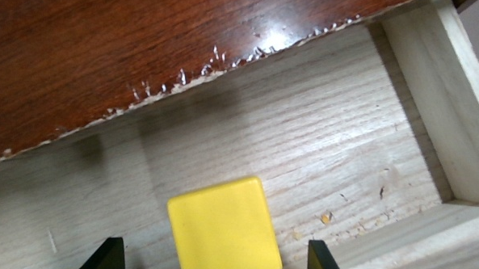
Should the TCP slide left or right to align with the drawer at column 363, row 124? right
How far do I shift left or right to line up with the yellow block at column 227, row 249? right 0.5 cm
Estimate how much forward motion is left before the fingertips come level with the drawer at column 363, row 124. 5.4 cm
